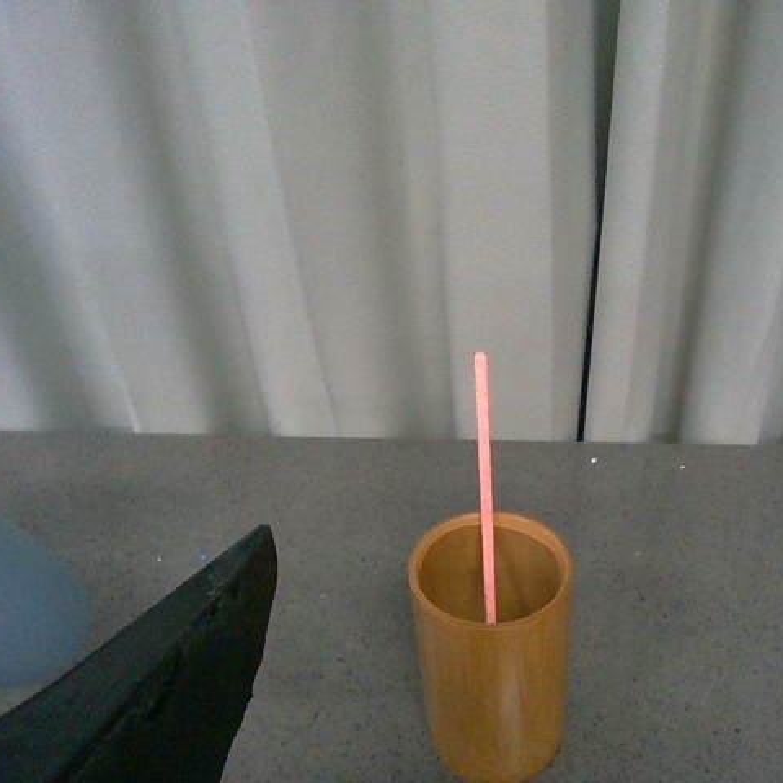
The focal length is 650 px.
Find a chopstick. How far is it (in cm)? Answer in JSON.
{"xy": [483, 488], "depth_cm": 34.8}
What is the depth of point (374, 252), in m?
0.565
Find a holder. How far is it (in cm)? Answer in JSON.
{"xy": [490, 669], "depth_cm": 30.0}
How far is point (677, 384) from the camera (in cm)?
64.9
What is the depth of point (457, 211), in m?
0.528
